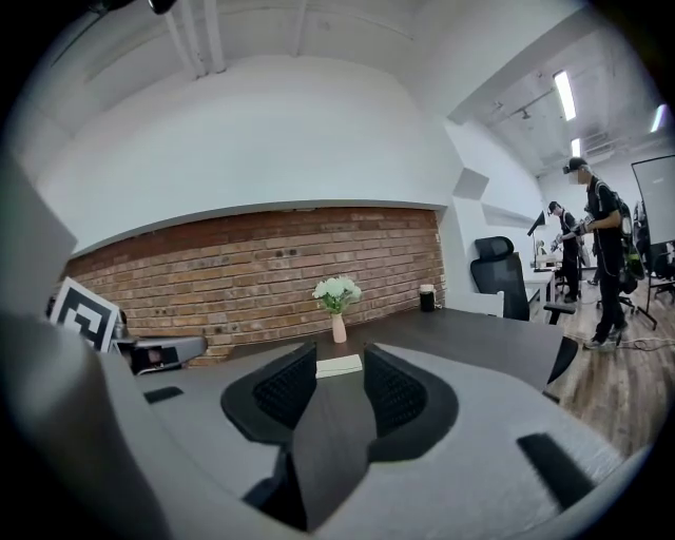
**Question:** how far pixel [370, 195] from pixel [406, 244]
Answer in inches.
**Answer:** That's roughly 16.5 inches.

**Question:** Order pixel [256, 350] and pixel [366, 304] by distance to the camera: which is closest?
**Answer:** Closer: pixel [256, 350]

**Question:** How much farther away does pixel [406, 244] sit than pixel [370, 195], in inches?
**Answer:** Just about 8.2 inches.

**Question:** Depth reading at pixel [384, 254], in inches?
**Answer:** Approximately 38.0 inches.

**Question:** Please report the distance between the lens and pixel [458, 215]. Answer in inches.
**Answer:** About 37.3 inches.

**Question:** I want to know how far pixel [203, 174] is from pixel [384, 254]. Answer in inches.
**Answer:** Estimated: 43.3 inches.

